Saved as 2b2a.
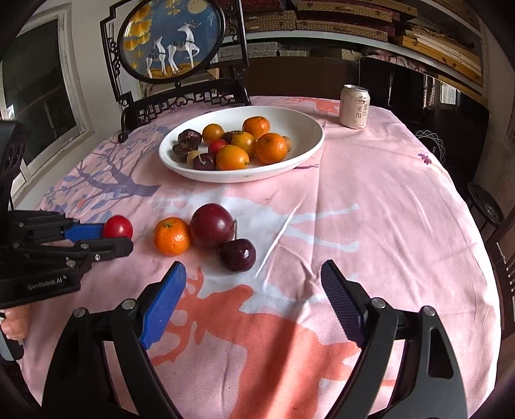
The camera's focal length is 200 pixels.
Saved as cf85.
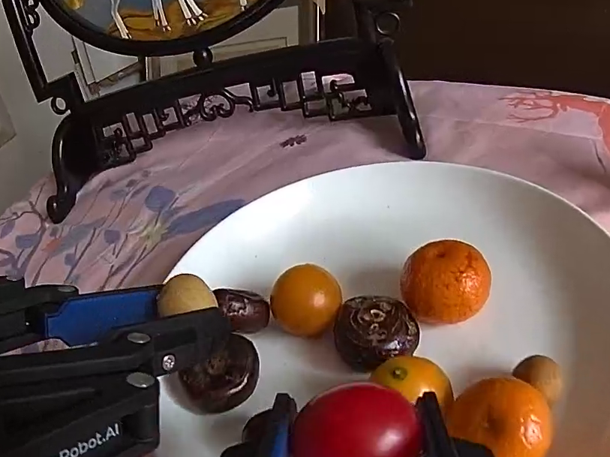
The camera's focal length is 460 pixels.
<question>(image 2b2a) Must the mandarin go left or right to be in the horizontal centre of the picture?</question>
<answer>right</answer>
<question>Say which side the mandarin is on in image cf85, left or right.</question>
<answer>right</answer>
